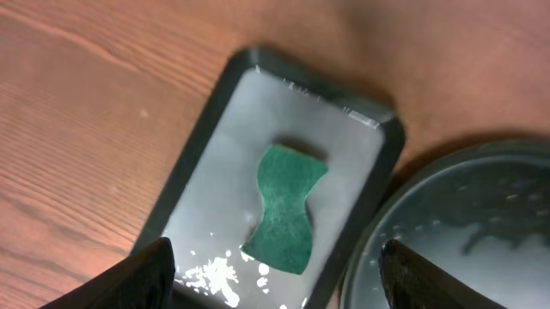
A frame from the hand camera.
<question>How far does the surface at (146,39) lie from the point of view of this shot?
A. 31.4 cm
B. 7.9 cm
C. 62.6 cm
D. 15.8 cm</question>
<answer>A. 31.4 cm</answer>
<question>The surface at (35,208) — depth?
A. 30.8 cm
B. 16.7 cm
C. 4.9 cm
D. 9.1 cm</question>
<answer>A. 30.8 cm</answer>
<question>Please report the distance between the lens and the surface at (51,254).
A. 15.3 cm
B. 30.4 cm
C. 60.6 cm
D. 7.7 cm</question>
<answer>B. 30.4 cm</answer>
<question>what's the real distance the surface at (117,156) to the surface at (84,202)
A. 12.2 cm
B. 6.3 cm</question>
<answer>B. 6.3 cm</answer>
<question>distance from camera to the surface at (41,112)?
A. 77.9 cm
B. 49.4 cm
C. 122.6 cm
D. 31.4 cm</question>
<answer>D. 31.4 cm</answer>
